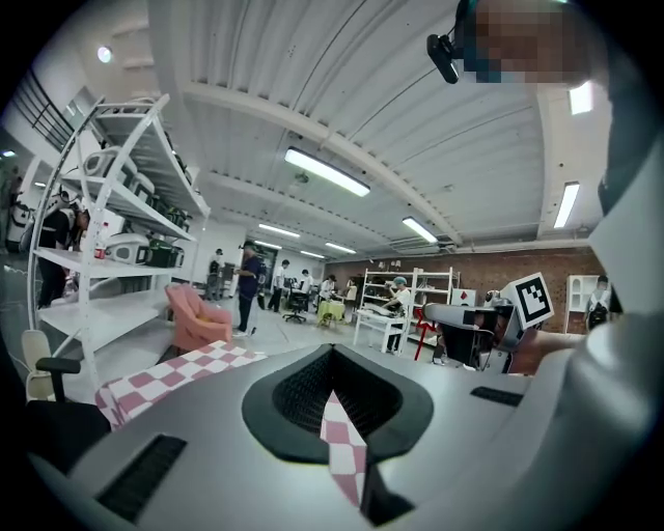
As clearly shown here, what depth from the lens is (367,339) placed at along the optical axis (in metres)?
3.495

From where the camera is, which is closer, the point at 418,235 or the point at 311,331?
the point at 311,331

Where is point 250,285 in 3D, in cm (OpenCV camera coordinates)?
(-140.9, 32.9, 257.8)

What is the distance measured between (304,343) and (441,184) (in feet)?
11.676

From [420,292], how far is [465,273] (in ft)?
4.268

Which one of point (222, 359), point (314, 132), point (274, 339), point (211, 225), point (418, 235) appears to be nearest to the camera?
point (222, 359)

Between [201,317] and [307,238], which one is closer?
[201,317]

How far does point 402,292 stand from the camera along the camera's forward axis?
9.687 ft

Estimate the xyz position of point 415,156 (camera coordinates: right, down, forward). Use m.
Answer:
(1.066, -1.400, 1.591)

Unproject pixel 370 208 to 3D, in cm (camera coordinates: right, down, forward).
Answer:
(86.3, -125.1, 319.9)

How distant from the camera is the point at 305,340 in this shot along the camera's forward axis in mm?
2921

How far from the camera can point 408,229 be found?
377.4cm

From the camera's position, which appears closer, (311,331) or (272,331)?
(272,331)

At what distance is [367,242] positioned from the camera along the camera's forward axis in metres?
5.152

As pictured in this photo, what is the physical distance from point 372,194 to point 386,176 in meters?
0.759

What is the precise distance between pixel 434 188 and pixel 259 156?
278.7cm

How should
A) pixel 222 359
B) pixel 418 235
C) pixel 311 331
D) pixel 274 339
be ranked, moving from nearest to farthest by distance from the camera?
pixel 222 359
pixel 274 339
pixel 311 331
pixel 418 235

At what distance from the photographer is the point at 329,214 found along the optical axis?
371.6 cm

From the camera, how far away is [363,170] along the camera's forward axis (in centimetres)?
210.3

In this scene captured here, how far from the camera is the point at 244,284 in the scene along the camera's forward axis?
2559 mm

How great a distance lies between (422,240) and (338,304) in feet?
9.565

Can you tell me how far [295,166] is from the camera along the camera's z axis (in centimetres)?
224.4

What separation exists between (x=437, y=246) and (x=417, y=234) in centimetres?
61.9
